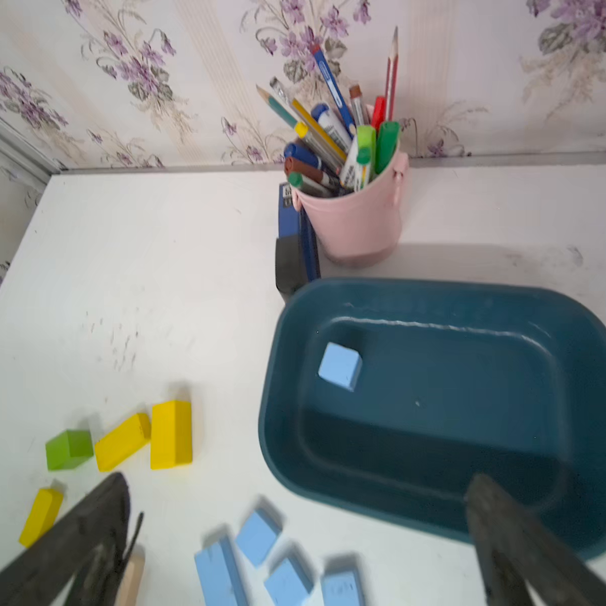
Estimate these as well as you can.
In the camera view, which way is the pink pencil cup located at (354,220) from the dark teal tub located at (600,419): left or right? left
Starting at the pink pencil cup located at (354,220) in the picture, would you move down or up to reach the dark teal tub located at (600,419)? down
Would a 20 inches forward shift leave the gripper's fingertips beyond the pink pencil cup located at (354,220)? Yes or no? yes
